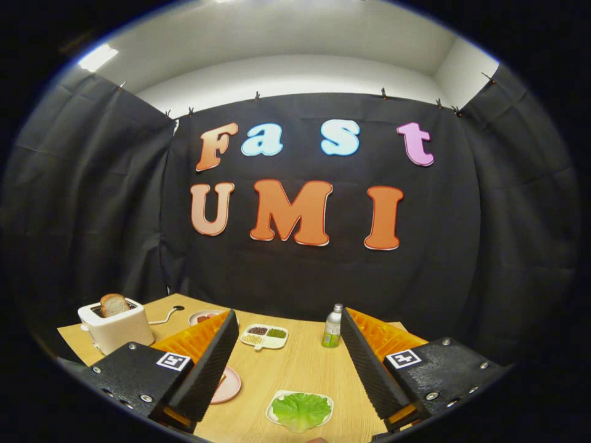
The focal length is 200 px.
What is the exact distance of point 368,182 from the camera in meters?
0.86

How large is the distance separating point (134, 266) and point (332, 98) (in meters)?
1.65

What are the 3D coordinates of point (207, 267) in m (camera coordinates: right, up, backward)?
(-0.486, -0.286, -1.009)

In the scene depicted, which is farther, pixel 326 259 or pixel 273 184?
pixel 273 184

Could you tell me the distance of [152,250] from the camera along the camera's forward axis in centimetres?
103.0

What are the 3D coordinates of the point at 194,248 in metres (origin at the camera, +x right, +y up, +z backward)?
(-0.576, -0.172, -1.046)

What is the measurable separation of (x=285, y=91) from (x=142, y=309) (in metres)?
1.52

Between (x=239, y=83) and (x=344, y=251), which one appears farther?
(x=239, y=83)

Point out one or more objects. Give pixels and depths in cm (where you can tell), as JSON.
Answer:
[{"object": "greens", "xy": [300, 409]}, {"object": "small white tray", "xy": [274, 418]}, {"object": "table", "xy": [297, 369], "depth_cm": 41.9}, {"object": "pink plate", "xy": [229, 384]}, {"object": "toaster", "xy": [115, 326]}]

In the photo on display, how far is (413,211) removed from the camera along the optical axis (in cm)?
80.1

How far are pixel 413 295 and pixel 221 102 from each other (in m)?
1.83

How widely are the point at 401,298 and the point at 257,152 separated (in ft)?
3.59

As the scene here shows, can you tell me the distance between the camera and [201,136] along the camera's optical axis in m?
1.13

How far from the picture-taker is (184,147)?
1150 mm

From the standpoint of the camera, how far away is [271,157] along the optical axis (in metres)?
0.98

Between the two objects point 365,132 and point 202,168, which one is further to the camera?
point 202,168

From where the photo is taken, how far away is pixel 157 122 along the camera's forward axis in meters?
1.06

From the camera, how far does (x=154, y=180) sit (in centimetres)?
109.4
